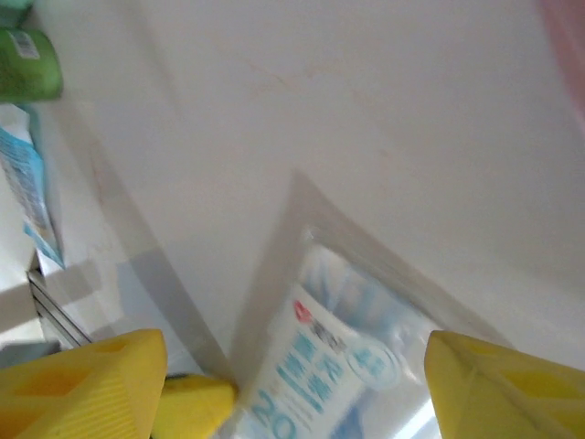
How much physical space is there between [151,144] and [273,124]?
9.9 centimetres

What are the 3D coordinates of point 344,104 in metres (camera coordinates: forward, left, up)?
(0.127, -0.019, 0.041)

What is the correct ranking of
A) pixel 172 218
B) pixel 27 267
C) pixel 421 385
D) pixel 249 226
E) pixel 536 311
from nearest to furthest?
pixel 536 311
pixel 421 385
pixel 249 226
pixel 172 218
pixel 27 267

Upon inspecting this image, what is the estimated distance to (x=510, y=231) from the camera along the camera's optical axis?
10.5 centimetres

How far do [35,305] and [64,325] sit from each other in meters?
0.11

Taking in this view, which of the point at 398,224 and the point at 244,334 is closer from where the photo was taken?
the point at 398,224

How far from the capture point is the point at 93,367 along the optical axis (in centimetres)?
7.1

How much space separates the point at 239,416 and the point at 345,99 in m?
0.21

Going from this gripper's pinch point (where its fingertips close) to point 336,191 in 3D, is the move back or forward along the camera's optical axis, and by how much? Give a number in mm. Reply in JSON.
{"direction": "forward", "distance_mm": 46}

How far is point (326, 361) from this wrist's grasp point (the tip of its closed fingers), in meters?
0.08

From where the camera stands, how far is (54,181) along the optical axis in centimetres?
33.7

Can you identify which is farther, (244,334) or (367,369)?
(244,334)

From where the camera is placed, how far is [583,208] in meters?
0.09

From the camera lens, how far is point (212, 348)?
236 mm

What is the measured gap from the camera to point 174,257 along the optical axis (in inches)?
9.22

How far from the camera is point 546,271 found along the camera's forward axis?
0.335ft

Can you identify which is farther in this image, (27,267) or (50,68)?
(27,267)

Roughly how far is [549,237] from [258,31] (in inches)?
4.85

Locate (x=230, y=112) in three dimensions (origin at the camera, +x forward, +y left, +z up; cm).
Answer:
(16.3, 2.7, 4.9)

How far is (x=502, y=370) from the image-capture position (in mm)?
70

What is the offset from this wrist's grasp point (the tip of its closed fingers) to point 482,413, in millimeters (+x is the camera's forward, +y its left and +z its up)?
(-26, -35, -3)

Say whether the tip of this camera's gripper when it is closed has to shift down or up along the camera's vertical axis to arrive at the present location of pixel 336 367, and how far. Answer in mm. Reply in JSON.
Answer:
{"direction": "down", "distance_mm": 35}

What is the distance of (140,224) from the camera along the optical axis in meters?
0.25

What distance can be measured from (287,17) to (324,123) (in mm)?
41

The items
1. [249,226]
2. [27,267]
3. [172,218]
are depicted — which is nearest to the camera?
[249,226]

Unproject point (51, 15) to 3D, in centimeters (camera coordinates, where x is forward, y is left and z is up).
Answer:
(24.5, 16.5, 14.1)

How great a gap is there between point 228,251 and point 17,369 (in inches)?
5.03
